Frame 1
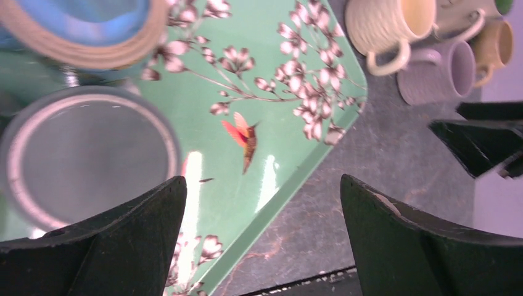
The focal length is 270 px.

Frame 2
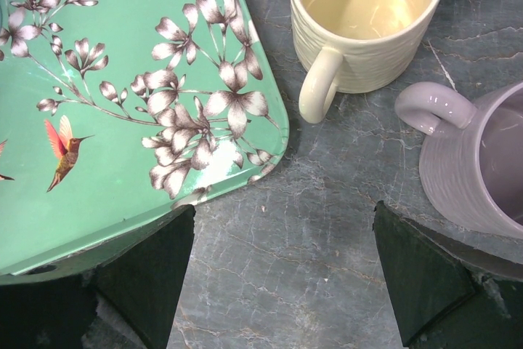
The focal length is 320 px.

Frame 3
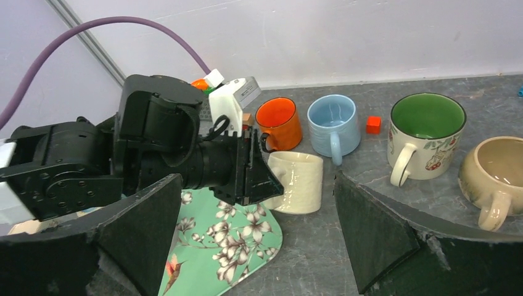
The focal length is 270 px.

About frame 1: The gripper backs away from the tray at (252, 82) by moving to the right.
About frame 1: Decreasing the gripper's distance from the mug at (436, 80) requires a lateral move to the right.
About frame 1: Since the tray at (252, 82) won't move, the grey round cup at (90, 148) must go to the right in the image to meet it.
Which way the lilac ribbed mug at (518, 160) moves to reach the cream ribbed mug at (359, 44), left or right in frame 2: left.
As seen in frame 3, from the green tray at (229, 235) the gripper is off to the right.
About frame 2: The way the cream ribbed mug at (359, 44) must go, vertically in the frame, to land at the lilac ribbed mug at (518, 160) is down.
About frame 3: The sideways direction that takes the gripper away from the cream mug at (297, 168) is left.
